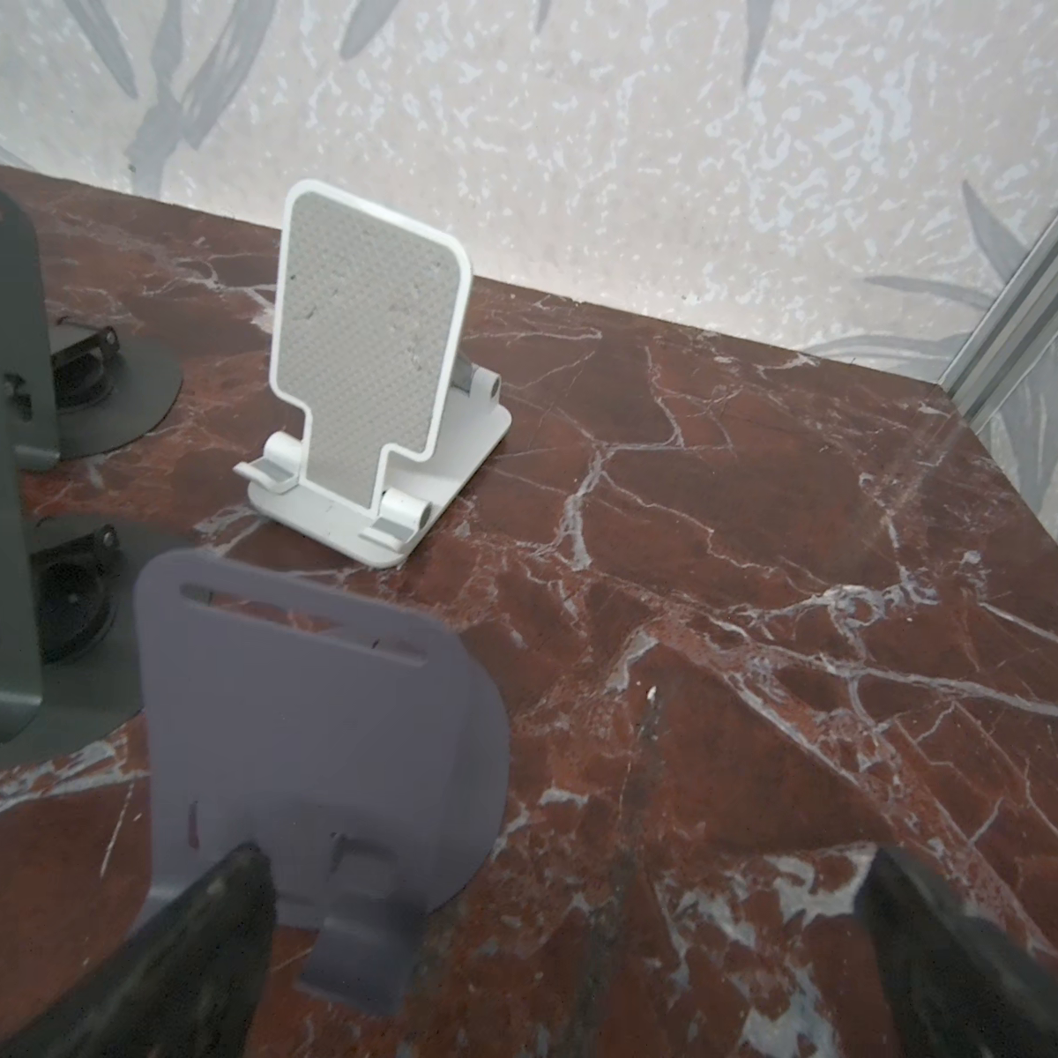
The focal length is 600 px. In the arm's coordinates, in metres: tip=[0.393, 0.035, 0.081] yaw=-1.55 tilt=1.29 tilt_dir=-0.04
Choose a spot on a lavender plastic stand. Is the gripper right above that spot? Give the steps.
Lavender plastic stand: pixel (327, 725)
Where the gripper would land: (495, 994)
Error right in the picture ≈ -0.042 m
Error up in the picture ≈ 0.024 m
Picture right, in the arm's axes = (cos(yaw), sin(yaw)) = (cos(-1.55), sin(-1.55)) = (0.021, -1.000)
Picture up, in the arm's axes = (-sin(yaw), cos(yaw)) = (1.000, 0.021)
Move = error right × picture right + error up × picture up = -0.042 × (0.021, -1.000) + 0.024 × (1.000, 0.021) = (0.023, 0.043) m
New position = tip + move = (0.393, 0.035) + (0.023, 0.043) = (0.416, 0.078) m
Distance to move = √(0.023² + 0.043²) = 0.049 m
Lined up (within 0.02 m)? 0.049 ≥ 0.02, so no
